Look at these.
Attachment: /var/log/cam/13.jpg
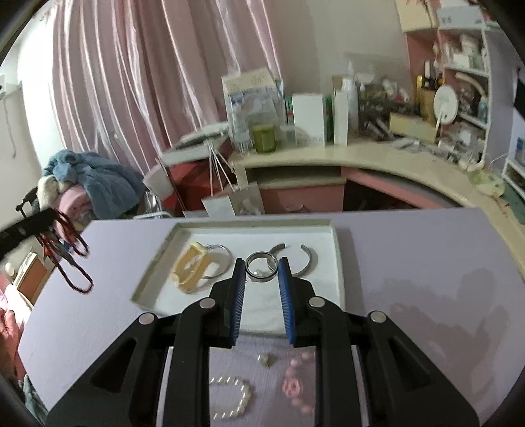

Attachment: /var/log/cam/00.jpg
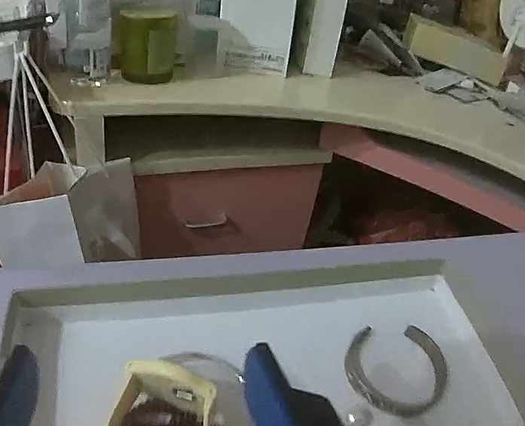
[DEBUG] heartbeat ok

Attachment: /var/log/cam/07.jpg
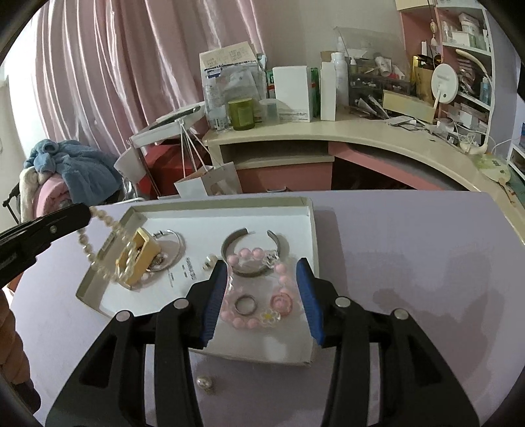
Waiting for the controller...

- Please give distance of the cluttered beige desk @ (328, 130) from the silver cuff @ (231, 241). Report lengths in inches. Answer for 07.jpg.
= 18
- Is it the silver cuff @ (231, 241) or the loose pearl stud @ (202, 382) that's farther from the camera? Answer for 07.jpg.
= silver cuff
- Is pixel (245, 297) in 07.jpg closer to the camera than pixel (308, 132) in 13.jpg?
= yes
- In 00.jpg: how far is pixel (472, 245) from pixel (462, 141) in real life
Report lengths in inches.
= 12
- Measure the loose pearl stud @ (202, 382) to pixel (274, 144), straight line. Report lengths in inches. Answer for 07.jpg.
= 26
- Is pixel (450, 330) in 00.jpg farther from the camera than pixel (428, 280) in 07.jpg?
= yes
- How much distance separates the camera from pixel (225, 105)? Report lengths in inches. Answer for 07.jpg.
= 22
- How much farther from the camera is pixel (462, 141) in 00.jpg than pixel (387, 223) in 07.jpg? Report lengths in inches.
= 16
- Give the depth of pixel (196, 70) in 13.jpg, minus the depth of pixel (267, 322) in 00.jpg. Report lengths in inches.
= 18
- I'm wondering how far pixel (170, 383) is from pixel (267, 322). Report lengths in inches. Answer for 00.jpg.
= 4
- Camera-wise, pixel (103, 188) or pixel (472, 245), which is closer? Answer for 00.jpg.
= pixel (472, 245)
